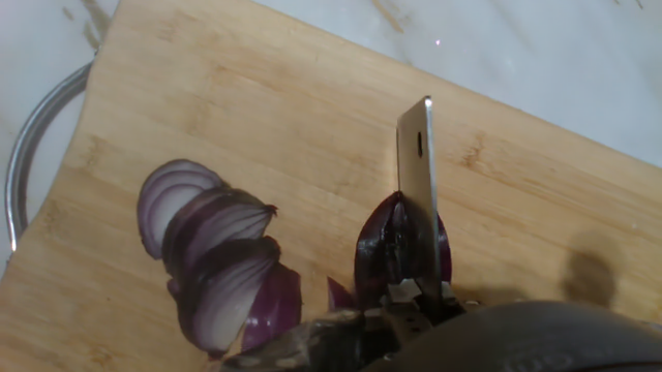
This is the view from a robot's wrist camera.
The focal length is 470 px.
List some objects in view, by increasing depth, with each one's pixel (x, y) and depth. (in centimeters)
- red onion half: [384, 256]; 21.1 cm
- red onion slice: [214, 303]; 21.4 cm
- red onion slice: [216, 216]; 21.7 cm
- red onion slice: [275, 309]; 23.1 cm
- red onion slice: [174, 183]; 23.2 cm
- red onion slice: [173, 287]; 23.5 cm
- wooden cutting board: [301, 118]; 24.7 cm
- red onion slice: [339, 297]; 24.7 cm

